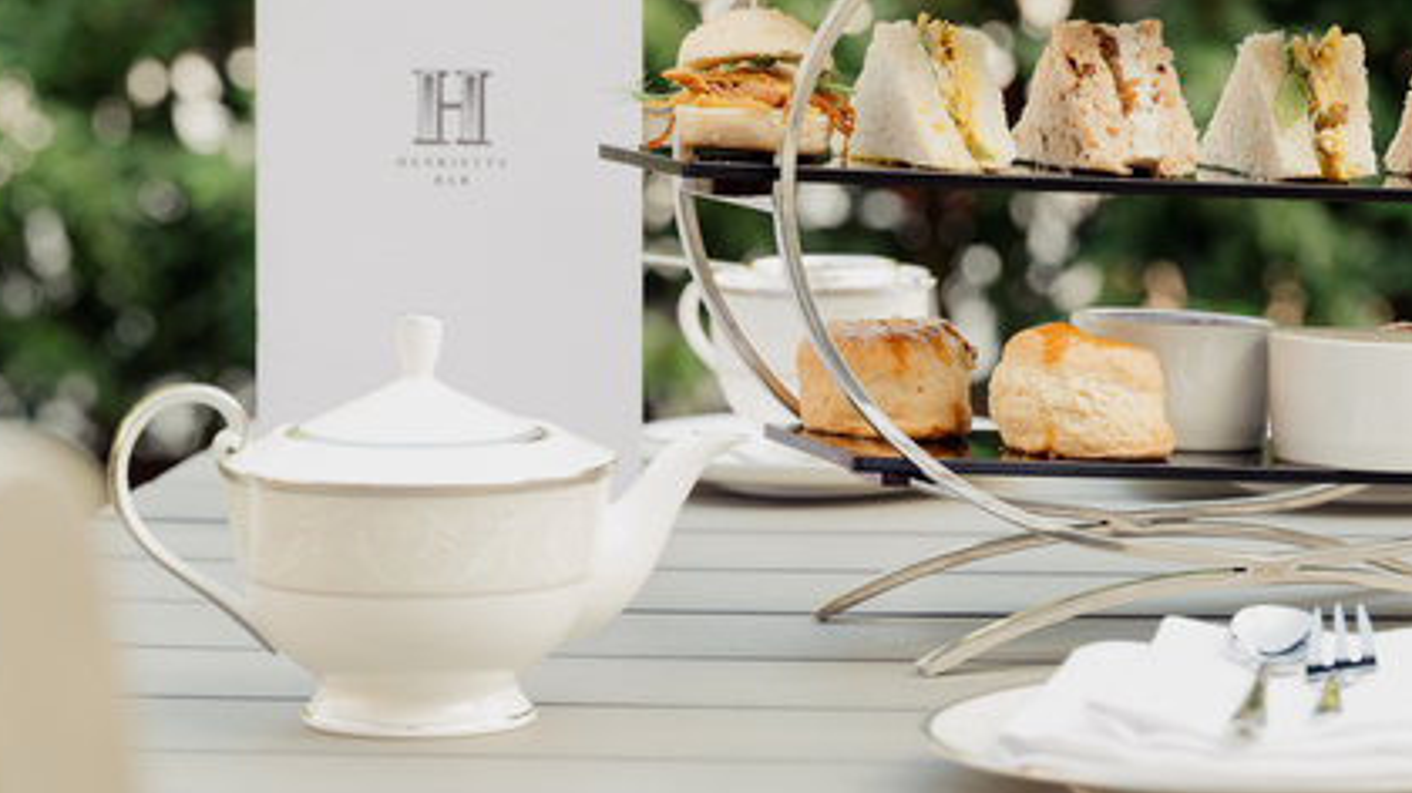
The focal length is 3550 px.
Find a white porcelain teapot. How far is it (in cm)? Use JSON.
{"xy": [418, 546], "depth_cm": 119.6}
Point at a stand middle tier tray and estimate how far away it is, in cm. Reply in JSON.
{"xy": [1198, 186], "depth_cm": 134.4}
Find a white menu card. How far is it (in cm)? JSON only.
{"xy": [452, 65], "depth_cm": 154.3}
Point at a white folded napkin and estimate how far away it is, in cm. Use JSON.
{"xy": [1211, 680], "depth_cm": 116.3}
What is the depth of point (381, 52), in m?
1.54
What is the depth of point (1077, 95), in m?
1.39
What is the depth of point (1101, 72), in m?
1.40
